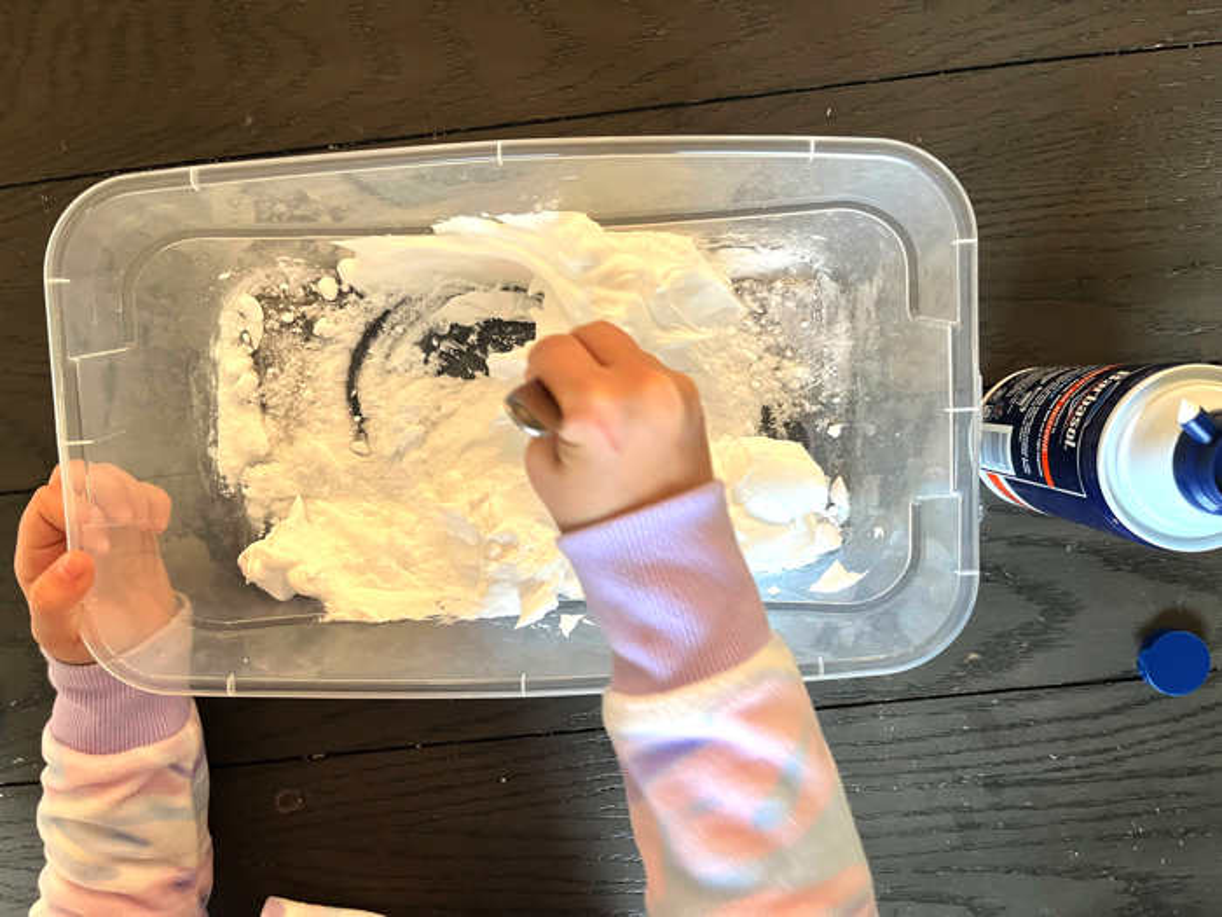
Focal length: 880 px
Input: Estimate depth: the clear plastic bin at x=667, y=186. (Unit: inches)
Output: 12.4 in
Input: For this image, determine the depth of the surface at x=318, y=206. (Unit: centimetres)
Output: 32.3 cm
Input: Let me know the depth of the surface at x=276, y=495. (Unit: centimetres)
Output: 35.3 cm
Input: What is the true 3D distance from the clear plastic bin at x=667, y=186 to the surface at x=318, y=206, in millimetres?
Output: 127 mm
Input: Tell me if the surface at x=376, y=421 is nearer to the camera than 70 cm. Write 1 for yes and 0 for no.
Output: 1
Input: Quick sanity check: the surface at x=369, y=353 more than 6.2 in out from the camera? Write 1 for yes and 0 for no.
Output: 1
